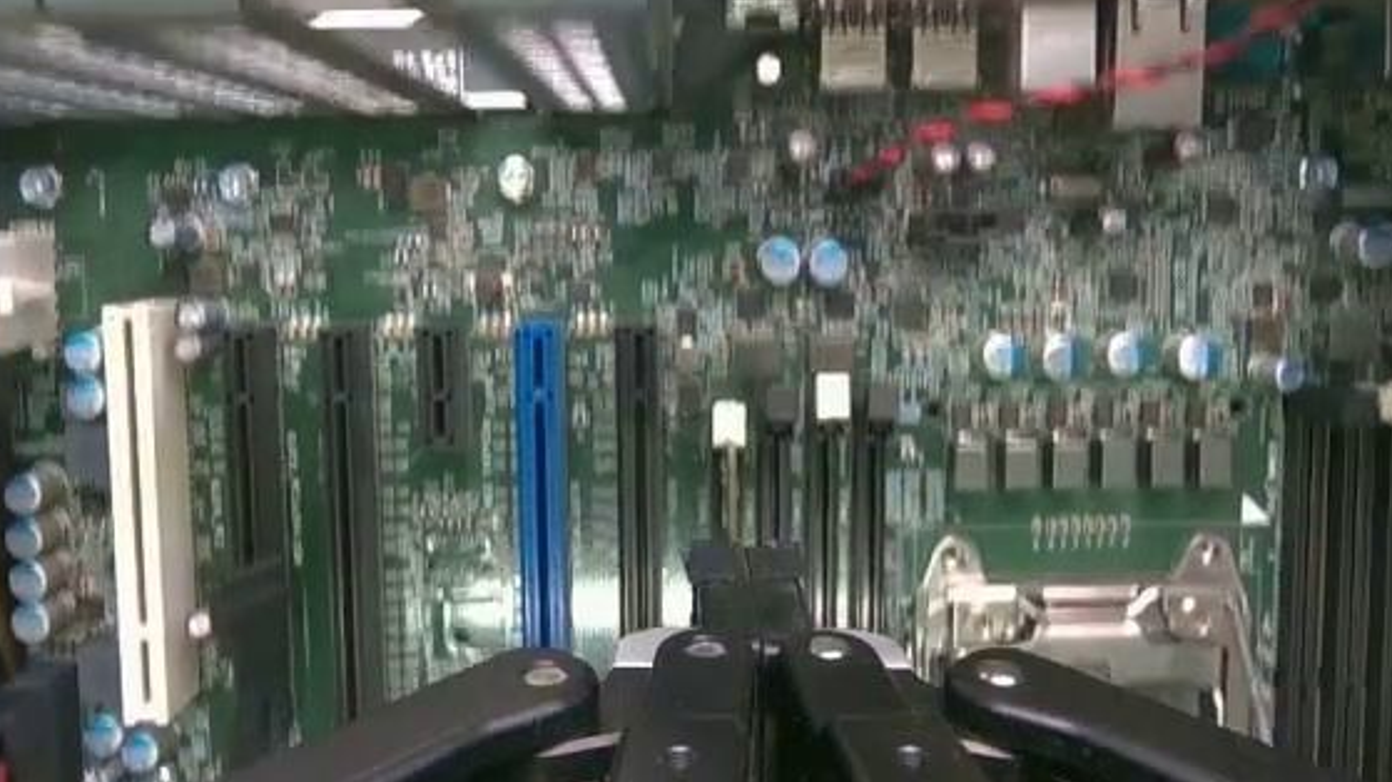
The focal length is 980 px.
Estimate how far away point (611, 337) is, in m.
0.209
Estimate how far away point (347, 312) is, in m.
0.208
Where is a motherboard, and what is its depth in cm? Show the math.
Location: (439, 379)
Opposite edges: (19, 408), (1309, 403)
Span in the image = √((1309 - 19)² + (408 - 403)²) = 1290 px
Real span ≈ 27.5 cm
Distance from the camera = focal length · real span / span in the image = 980 · 27.5 / 1290 = 20.9 cm
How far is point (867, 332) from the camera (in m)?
0.209
